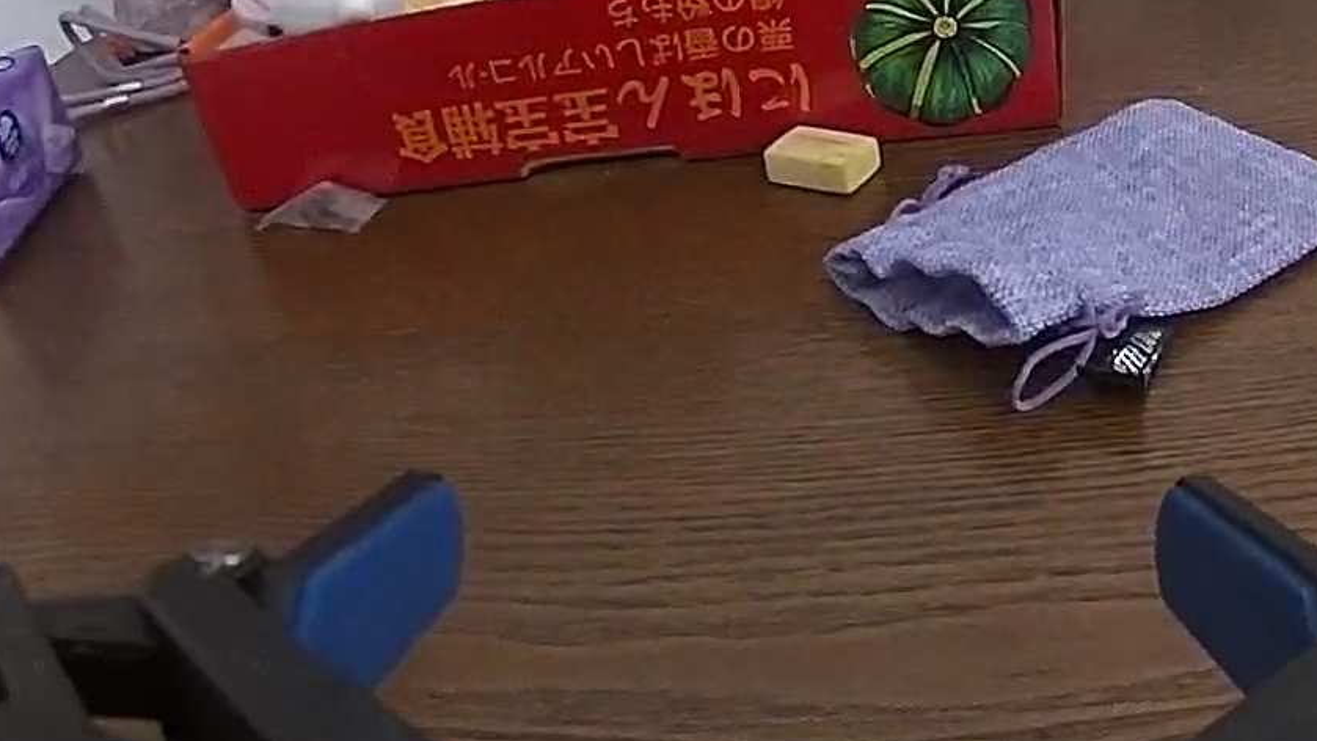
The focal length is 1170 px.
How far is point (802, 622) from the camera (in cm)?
21.9
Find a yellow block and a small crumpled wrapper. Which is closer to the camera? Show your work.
Yellow block: pixel (823, 157), depth: about 36.7 cm
Small crumpled wrapper: pixel (321, 209), depth: about 40.9 cm
Compare the depths: 36.7 < 40.9
Closer to the camera: yellow block
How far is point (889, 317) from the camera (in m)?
0.300
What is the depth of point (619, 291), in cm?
33.7
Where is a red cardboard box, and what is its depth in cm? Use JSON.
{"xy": [639, 85], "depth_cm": 38.7}
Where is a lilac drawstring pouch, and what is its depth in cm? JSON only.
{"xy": [1102, 217], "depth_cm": 31.7}
